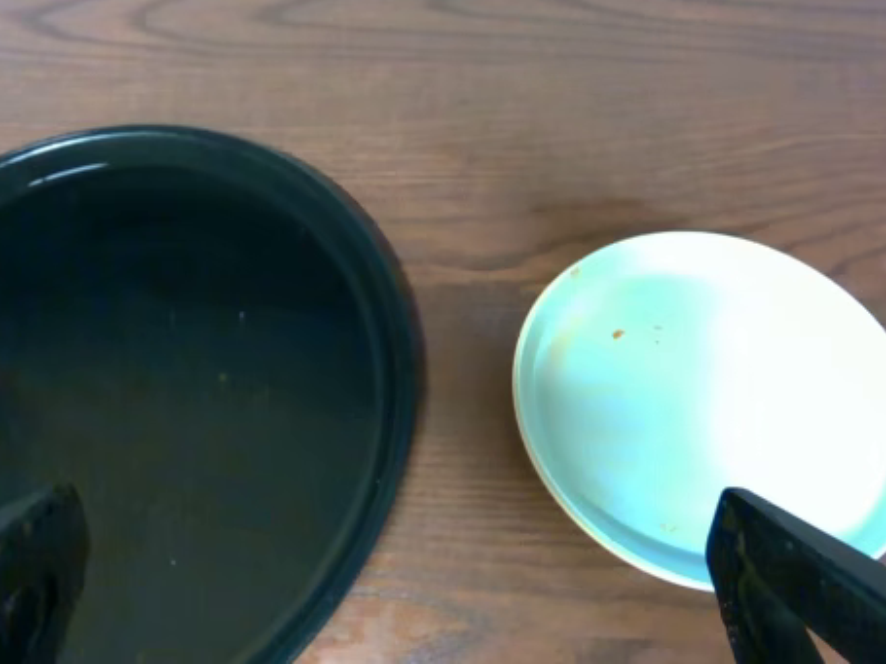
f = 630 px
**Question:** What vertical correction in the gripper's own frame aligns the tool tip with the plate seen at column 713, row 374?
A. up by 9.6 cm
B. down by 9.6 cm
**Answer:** B. down by 9.6 cm

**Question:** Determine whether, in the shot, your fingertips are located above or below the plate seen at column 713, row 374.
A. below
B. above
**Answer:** A. below

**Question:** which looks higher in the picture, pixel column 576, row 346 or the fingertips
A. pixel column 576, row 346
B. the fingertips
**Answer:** A. pixel column 576, row 346

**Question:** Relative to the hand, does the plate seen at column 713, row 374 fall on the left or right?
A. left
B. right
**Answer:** B. right

